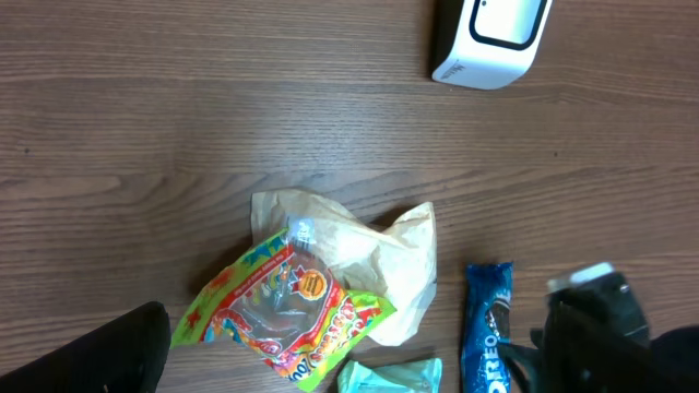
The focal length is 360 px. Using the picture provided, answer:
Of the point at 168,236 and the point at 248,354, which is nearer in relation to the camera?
the point at 168,236

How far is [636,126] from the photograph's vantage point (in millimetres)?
459

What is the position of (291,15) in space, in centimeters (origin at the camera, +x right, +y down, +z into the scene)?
(-5.9, -18.1, 35.0)

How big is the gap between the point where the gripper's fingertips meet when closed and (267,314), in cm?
22.0

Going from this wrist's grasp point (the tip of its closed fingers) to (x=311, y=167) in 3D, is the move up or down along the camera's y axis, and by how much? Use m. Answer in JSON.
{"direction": "up", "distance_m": 0.064}

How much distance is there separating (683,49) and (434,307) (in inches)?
18.96

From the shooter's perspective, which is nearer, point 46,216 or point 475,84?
point 46,216

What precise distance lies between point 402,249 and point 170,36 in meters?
0.292

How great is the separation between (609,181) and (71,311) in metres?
0.615

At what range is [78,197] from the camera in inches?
12.37

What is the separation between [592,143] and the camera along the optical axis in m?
0.444

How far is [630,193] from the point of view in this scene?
18.22 inches

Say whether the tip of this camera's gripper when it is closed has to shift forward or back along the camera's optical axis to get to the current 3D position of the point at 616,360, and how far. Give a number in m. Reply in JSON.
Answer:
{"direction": "back", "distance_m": 0.032}

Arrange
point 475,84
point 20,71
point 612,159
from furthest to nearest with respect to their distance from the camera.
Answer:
point 612,159
point 475,84
point 20,71

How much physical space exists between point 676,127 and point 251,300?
0.584 meters

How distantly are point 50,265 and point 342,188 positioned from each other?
27.4 cm

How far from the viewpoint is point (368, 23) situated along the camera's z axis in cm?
36.9

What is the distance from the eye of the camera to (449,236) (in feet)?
1.321

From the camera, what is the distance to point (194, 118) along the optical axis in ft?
1.096

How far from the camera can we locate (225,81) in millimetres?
339

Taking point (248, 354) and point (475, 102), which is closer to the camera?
point (248, 354)

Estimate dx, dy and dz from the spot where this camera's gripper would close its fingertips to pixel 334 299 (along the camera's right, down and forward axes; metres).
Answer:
(-0.013, 0.054, 0.211)

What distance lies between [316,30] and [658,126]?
0.465 meters

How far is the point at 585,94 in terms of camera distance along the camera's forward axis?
0.438m

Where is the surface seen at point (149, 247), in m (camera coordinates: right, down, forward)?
(-0.189, 0.046, 0.330)

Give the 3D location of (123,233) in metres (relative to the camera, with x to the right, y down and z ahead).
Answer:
(-0.209, 0.033, 0.324)

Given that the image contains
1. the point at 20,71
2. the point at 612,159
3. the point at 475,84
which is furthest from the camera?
the point at 612,159
